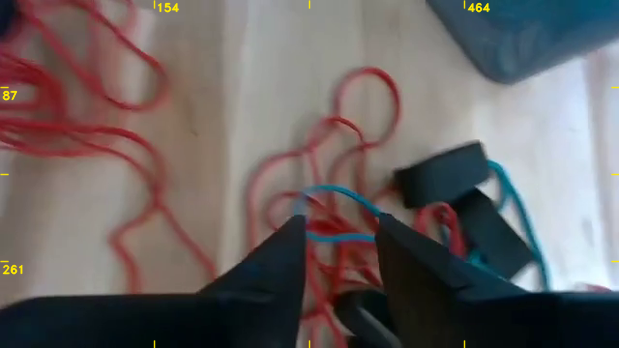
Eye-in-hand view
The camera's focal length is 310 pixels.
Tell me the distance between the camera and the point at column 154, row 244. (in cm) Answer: 13.5 cm
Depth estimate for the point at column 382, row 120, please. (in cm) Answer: 16.9 cm
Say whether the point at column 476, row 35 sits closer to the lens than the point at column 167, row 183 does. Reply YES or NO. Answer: NO
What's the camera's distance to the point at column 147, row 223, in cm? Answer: 13.5 cm
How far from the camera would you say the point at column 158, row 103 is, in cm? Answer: 14.5 cm
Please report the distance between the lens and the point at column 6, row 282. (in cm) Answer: 12.1 cm
